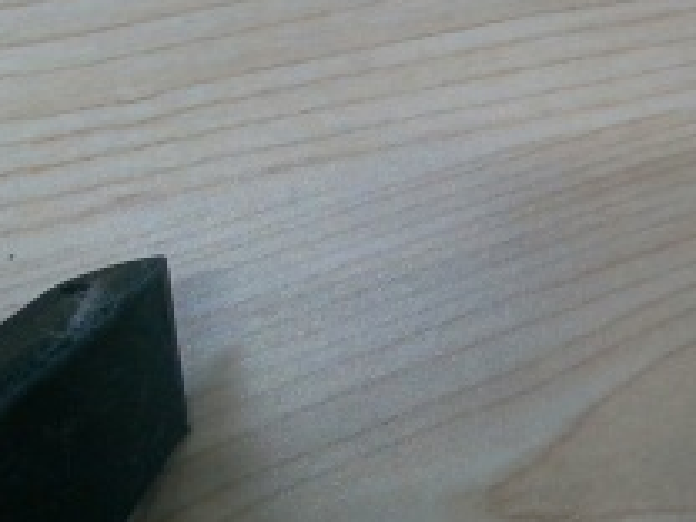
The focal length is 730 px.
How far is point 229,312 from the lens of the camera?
0.355ft

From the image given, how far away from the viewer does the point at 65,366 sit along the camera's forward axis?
0.233ft

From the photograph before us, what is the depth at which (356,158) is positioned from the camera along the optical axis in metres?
0.12

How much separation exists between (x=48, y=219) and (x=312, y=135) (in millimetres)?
42

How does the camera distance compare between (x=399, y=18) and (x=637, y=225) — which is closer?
(x=637, y=225)

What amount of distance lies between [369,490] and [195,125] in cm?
6.5

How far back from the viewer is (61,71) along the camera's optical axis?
0.13 m

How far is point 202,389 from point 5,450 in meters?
0.04

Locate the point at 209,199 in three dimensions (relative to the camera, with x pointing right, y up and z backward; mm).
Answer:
(-21, 9, -116)

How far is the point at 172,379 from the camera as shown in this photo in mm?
87

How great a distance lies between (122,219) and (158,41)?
0.03m

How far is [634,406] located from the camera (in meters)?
0.09

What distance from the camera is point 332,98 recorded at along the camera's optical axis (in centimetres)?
12.1

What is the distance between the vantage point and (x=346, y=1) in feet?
0.43

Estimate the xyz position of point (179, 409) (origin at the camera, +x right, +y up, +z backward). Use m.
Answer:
(-0.020, -0.018, -0.094)

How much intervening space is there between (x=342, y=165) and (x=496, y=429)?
4.7cm

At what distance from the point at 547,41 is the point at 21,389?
0.311ft

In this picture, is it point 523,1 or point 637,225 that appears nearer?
point 637,225

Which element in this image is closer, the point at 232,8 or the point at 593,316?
the point at 593,316

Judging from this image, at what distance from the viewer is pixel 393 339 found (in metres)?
0.10

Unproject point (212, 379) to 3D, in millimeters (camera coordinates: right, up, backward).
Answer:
(-18, -16, -104)
